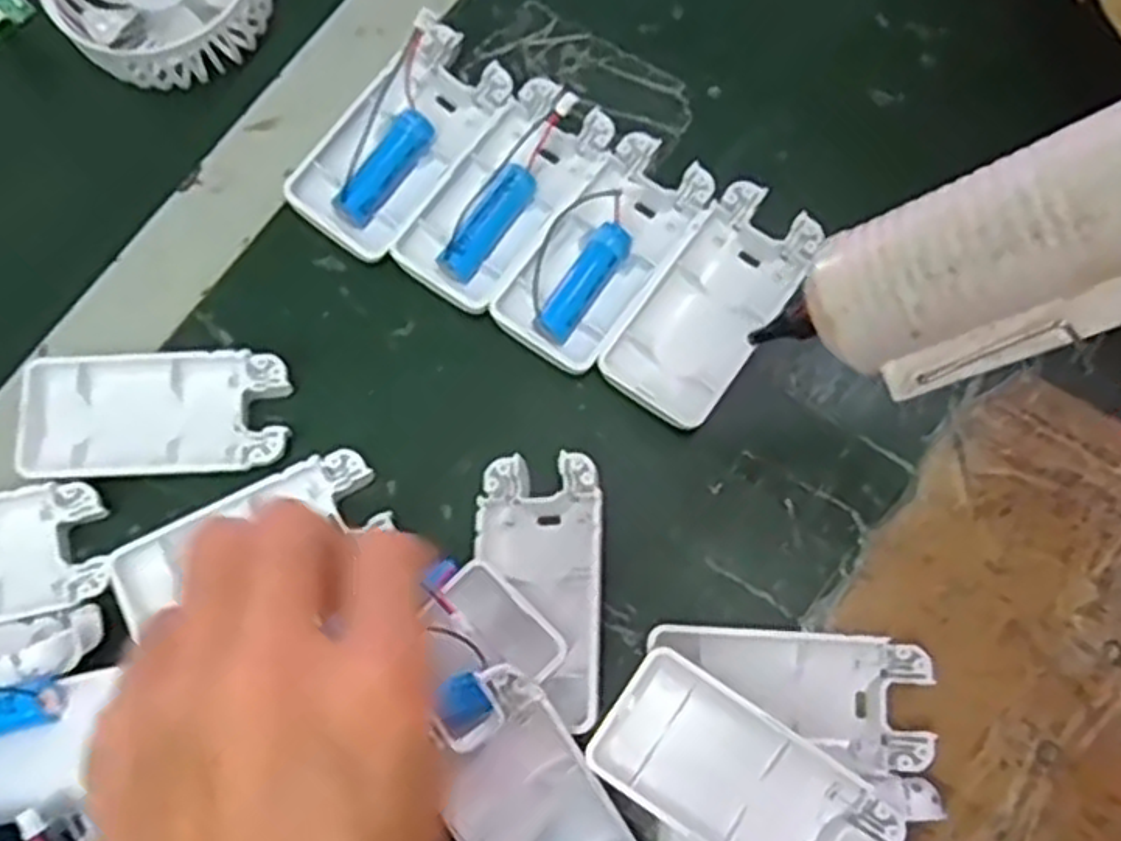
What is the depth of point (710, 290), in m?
0.341
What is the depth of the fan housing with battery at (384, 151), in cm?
35.9
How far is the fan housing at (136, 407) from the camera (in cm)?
33.7
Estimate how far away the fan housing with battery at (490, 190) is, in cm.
35.8
